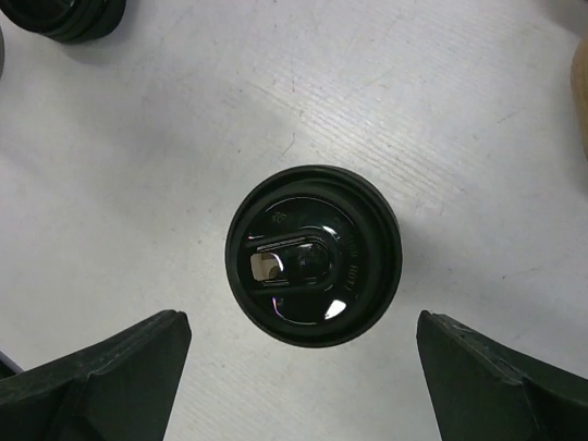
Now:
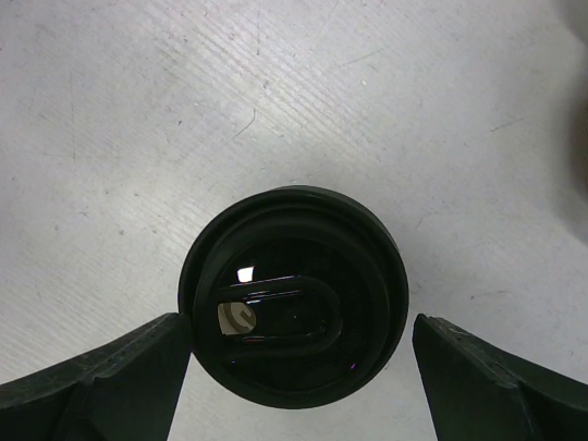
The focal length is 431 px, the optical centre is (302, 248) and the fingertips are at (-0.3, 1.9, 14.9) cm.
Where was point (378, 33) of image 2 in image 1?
[386, 59]
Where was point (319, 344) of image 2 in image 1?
[322, 284]
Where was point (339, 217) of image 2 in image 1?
[341, 185]
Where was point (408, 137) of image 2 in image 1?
[422, 138]
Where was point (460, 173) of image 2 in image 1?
[474, 163]
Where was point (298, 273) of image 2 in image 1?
[305, 226]
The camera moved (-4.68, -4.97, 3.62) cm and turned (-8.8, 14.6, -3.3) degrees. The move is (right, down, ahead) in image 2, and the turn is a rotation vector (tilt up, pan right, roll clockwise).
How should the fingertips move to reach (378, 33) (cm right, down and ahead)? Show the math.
Match in image 1: (386, 59)
Lens distortion: small
With the camera's turn undone = (386, 59) rotated by (8.8, -14.6, 3.3) degrees = (291, -19)
Disparity in x = 291 − 378 = -87 px
Pixels from centre = 291 − 302 = -11 px
Depth = (focal length × move right − pixels from centre × move ahead) / disparity = (431 × (-4.68) − (-11) × 3.62) / (-87) = (-2017.08 − (-39.82)) / (-87) = -1977.26 / (-87) = 22.7 cm
Right of the camera = (x − centre x) × depth / focal length = (378 − 302) × 22.7 / 431 = 4.0 cm
Down from the camera = (y − centre y) × depth / focal length = (33 − 248) × 22.7 / 431 = -11.3 cm
Offset = (right, down, depth) − fingertips = (4.0, -11.3, 22.7) − (-0.3, 1.9, 14.9) = (4.3, -13.2, 7.8) cm
Between the fingers? no
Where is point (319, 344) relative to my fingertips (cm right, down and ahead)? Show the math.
Match in image 1: (322, 284)
Lens distortion: small
With the camera's turn undone = (322, 284) rotated by (8.8, -14.6, 3.3) degrees = (210, 215)
Disparity in y = 215 − 344 = -129 px
Pixels from centre = 215 − 248 = -33 px
Depth = (focal length × move down − pixels from centre × move ahead) / disparity = (431 × (-4.97) − (-33) × 3.62) / (-129) = (-2142.07 − (-119.46)) / (-129) = -2022.61 / (-129) = 15.7 cm
Right of the camera = (x − centre x) × depth / focal length = (319 − 302) × 15.7 / 431 = 0.6 cm
Down from the camera = (y − centre y) × depth / focal length = (344 − 248) × 15.7 / 431 = 3.5 cm
Offset = (right, down, depth) − fingertips = (0.6, 3.5, 15.7) − (-0.3, 1.9, 14.9) = (0.9, 1.6, 0.8) cm
Between the fingers? maybe
